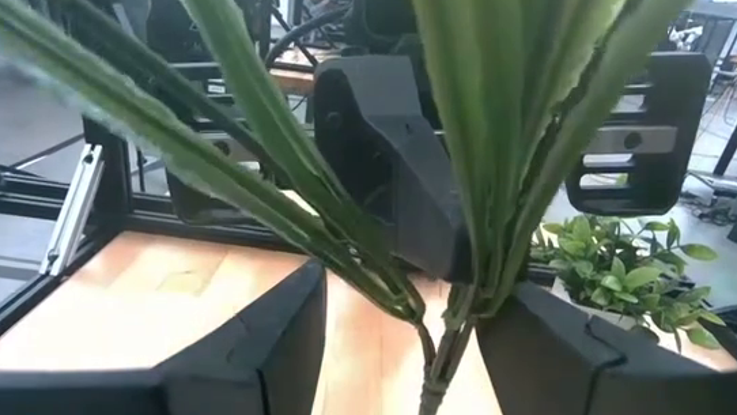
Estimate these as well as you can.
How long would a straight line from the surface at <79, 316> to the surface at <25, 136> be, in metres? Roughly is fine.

About 2.92 m

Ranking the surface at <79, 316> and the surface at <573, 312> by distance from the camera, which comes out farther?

The surface at <79, 316>

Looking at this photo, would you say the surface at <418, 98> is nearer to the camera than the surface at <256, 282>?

Yes

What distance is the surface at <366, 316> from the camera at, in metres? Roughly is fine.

About 0.45 m

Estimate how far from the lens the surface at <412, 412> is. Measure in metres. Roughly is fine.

About 0.35 m

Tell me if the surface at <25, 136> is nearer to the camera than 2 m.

No

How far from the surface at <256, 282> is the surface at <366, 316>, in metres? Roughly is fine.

About 0.13 m

